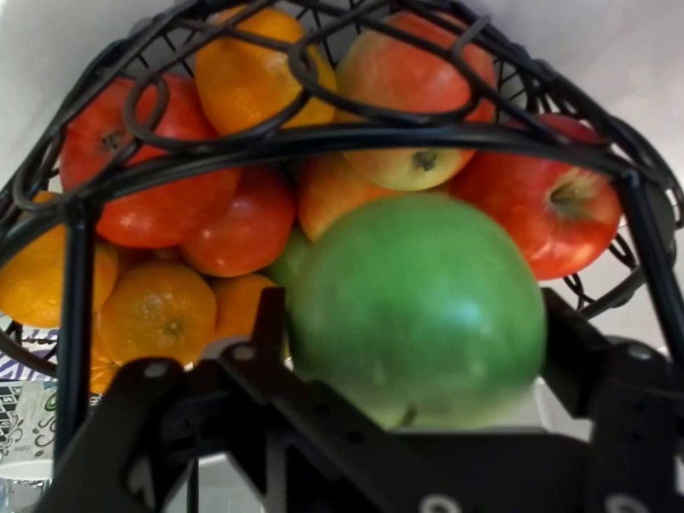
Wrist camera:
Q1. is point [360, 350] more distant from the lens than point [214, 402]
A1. Yes

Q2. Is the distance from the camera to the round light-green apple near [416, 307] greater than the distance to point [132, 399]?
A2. Yes

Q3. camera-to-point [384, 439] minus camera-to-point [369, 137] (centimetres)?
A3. -4.3 cm

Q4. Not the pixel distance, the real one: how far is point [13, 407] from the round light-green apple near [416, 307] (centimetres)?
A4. 71.1 cm

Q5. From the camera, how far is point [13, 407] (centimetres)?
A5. 65.4 cm

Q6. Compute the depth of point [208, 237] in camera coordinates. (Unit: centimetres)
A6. 23.6 cm

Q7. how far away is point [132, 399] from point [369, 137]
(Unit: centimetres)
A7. 7.9 cm

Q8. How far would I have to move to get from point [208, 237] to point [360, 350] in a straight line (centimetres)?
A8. 12.5 cm

